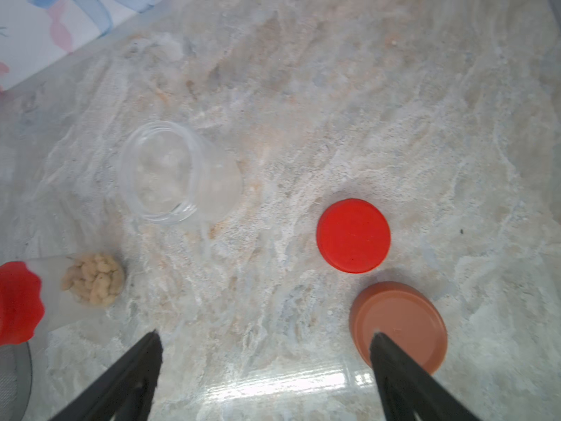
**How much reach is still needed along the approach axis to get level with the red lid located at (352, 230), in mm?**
132 millimetres

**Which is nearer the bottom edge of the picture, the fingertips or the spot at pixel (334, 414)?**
The spot at pixel (334, 414)

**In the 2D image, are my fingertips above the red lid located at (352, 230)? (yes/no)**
No

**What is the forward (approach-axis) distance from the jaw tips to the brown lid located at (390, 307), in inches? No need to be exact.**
4 inches

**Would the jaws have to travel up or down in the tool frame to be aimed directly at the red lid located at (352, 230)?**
Down

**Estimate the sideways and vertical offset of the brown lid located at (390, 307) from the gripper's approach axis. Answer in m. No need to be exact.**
Right 0.11 metres, then down 0.09 metres

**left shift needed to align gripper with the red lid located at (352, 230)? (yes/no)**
No

